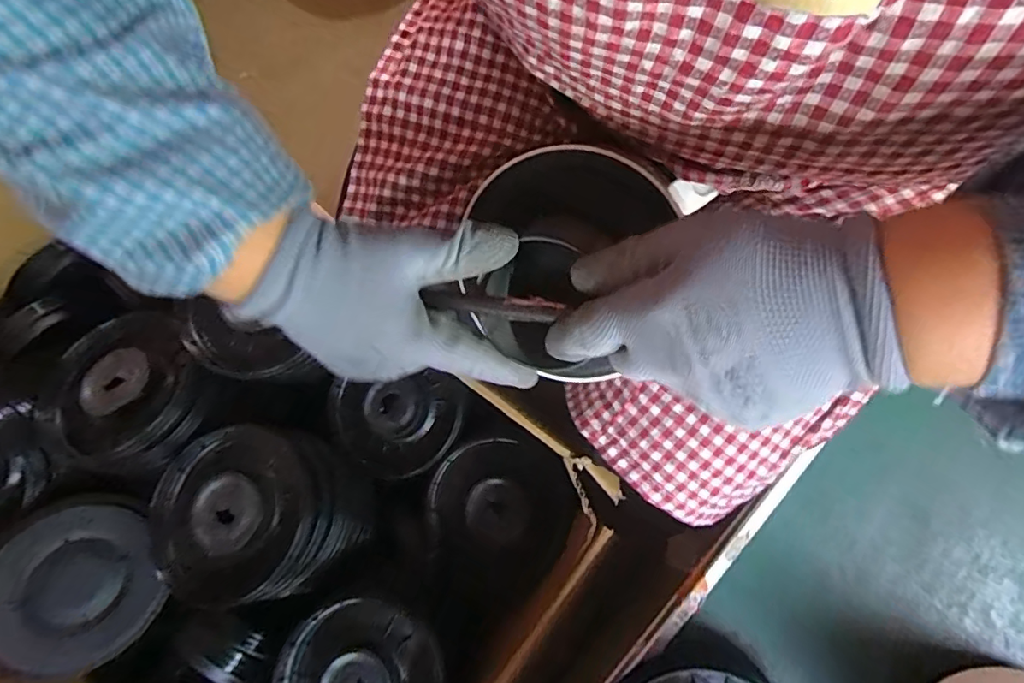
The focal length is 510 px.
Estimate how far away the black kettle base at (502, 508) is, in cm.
50.7
